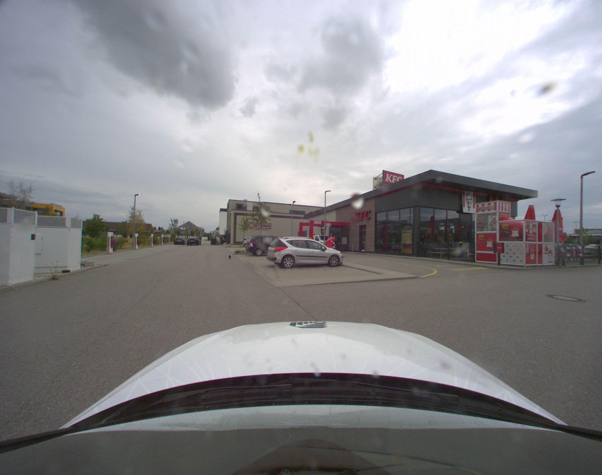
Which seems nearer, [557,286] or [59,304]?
[59,304]

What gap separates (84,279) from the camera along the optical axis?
801 centimetres

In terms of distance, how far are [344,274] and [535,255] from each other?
1146 centimetres

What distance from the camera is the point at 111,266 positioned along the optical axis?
472 inches

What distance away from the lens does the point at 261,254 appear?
17.8 m

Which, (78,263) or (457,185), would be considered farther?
(457,185)

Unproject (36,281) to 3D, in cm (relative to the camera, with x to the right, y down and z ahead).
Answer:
(-874, 146, 733)

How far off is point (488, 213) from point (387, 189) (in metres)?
8.02

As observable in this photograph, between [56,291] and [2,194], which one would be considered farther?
[2,194]

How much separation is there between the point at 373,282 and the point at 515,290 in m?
4.18

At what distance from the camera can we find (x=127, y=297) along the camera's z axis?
217 inches

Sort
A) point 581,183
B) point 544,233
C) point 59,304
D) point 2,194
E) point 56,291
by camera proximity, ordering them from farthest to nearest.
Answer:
point 2,194 > point 581,183 > point 544,233 > point 56,291 > point 59,304

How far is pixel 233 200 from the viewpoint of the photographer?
4844cm

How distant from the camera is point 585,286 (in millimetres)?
7694

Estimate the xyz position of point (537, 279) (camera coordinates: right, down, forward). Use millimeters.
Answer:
(9156, 1703, 8884)

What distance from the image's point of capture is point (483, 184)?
18.9 m

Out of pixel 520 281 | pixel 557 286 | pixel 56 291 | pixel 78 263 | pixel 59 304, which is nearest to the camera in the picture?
pixel 59 304

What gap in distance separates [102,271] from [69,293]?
4992 millimetres

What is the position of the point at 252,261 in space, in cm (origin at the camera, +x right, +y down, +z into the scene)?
(-324, 152, 1378)

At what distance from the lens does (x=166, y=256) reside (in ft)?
57.7

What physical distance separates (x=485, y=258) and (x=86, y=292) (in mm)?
18576

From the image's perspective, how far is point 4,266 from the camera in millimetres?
6547

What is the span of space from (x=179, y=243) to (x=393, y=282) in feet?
155
